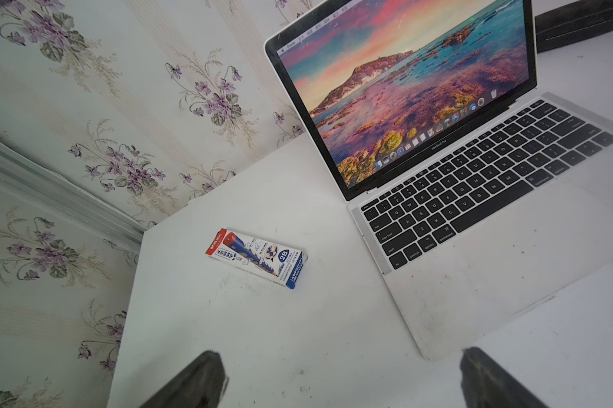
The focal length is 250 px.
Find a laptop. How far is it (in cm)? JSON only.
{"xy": [461, 156], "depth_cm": 33.3}
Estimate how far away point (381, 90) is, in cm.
30.5
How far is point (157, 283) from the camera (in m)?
0.446
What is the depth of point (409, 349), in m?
0.246
